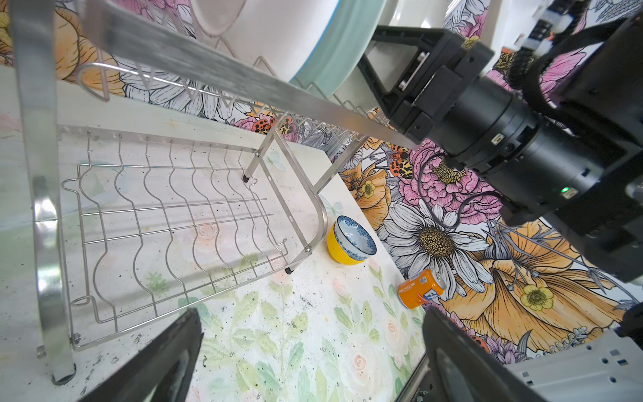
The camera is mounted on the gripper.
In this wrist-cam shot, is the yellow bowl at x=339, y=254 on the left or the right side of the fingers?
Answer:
Right.
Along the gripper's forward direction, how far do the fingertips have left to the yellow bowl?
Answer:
35.2 cm.
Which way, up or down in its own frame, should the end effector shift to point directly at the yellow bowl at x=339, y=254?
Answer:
Down.
